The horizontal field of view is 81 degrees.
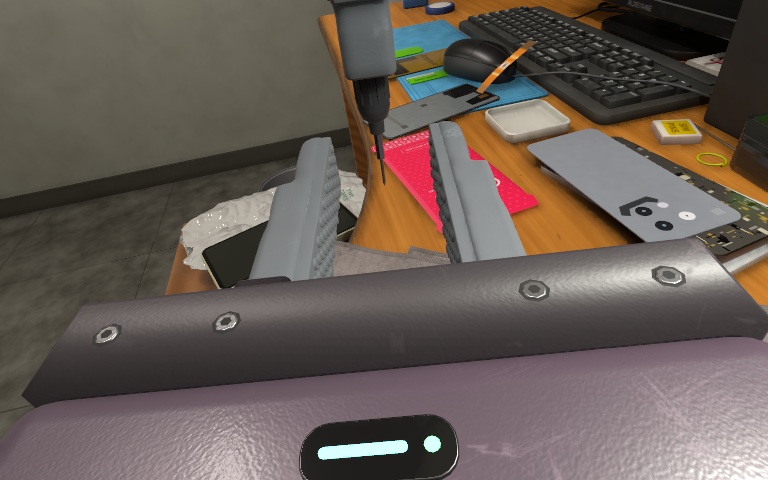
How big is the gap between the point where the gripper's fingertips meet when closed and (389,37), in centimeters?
4.7

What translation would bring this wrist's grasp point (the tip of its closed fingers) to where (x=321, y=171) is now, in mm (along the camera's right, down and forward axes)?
(-19, 10, -24)

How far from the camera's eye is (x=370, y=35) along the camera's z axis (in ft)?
0.55

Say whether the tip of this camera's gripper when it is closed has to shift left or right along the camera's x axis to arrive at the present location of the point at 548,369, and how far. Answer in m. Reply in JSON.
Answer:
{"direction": "right", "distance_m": 0.022}

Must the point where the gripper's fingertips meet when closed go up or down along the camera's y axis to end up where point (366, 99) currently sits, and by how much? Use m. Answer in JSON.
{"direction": "up", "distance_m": 0.031}

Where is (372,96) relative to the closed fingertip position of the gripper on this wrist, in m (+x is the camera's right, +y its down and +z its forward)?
(-0.005, -0.032, 0.033)

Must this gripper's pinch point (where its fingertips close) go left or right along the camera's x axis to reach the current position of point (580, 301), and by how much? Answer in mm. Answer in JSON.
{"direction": "right", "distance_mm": 30}

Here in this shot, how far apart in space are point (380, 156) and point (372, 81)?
0.128 ft

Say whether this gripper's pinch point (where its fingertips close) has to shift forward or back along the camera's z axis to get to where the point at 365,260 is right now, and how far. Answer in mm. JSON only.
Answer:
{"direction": "forward", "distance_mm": 180}

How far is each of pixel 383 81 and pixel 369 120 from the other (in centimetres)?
1.8

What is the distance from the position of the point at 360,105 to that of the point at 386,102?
12 millimetres

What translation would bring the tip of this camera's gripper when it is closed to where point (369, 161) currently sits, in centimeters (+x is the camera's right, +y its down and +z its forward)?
(-1.5, -5.2, 31.0)

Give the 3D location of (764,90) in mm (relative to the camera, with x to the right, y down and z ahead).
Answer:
(317, -124, 374)

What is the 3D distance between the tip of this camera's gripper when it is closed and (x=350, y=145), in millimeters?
2081

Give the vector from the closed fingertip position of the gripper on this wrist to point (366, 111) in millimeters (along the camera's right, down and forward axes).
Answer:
(-7, -27, 38)

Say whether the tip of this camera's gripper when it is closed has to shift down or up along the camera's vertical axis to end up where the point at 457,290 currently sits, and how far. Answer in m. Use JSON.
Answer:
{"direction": "down", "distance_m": 0.039}

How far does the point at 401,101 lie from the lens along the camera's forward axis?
581 millimetres

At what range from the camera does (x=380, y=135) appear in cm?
21.2

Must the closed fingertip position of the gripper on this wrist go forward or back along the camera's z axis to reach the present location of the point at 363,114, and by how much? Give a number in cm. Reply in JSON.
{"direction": "forward", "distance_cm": 4.1}

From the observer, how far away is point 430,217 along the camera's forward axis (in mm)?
378
